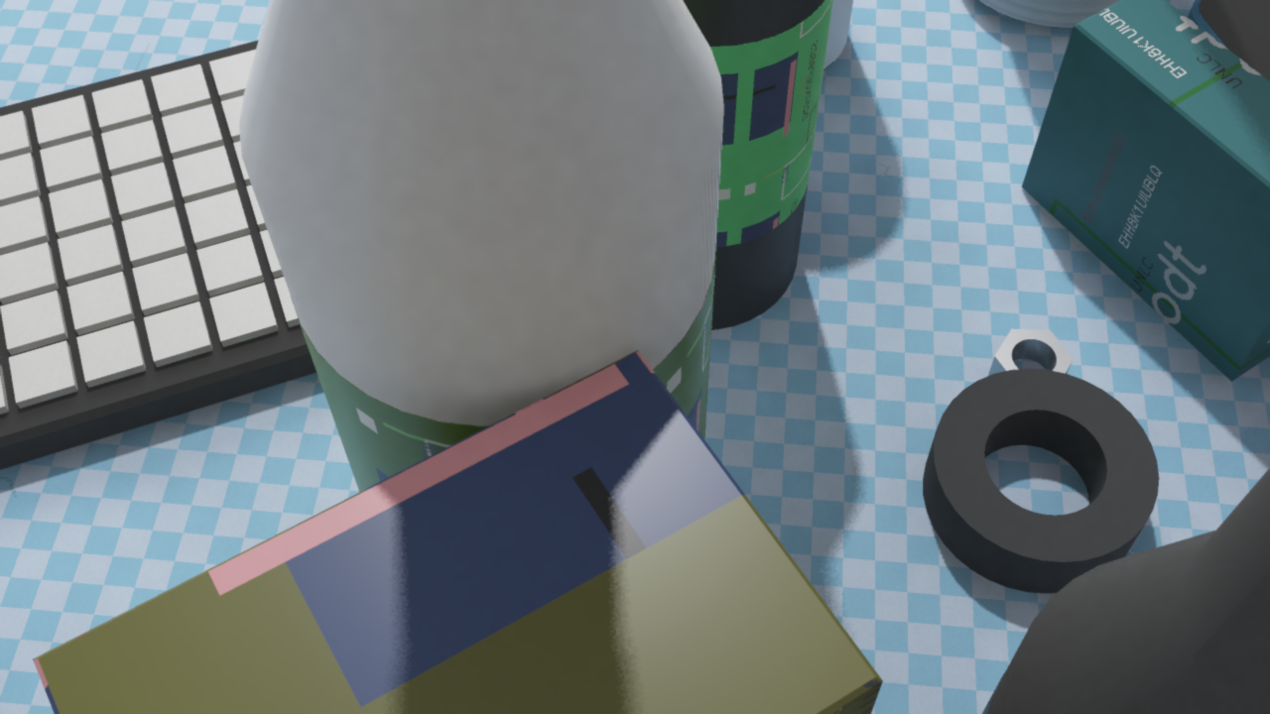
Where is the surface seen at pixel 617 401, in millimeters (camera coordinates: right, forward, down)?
(-3, 225, 7)

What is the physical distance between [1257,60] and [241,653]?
15.89 inches

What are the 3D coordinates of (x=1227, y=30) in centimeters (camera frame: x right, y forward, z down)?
(20.0, 48.5, -11.0)

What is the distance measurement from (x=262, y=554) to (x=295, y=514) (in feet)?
0.621

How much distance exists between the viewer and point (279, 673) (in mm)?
201

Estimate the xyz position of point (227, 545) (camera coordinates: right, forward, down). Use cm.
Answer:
(-11.0, 39.1, 5.1)

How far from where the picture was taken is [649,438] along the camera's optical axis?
0.221m

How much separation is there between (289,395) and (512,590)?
0.744ft

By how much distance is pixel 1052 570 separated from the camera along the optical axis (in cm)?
36.9

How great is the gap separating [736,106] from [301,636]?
0.191m

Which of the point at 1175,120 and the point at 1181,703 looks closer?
the point at 1181,703

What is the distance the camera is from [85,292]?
418 millimetres

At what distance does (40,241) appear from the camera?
43.1cm

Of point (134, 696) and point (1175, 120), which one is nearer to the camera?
point (134, 696)

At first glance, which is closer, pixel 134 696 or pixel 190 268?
pixel 134 696

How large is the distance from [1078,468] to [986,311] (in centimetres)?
5.7

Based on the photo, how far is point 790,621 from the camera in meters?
0.204

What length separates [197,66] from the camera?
0.468m

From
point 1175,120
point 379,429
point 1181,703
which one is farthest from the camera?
point 1175,120

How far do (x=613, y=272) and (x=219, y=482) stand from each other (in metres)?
0.226

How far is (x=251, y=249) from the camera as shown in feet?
1.397

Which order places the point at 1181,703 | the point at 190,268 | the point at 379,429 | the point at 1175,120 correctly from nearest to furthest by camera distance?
the point at 1181,703 → the point at 379,429 → the point at 1175,120 → the point at 190,268

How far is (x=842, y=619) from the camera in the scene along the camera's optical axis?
1.237 feet
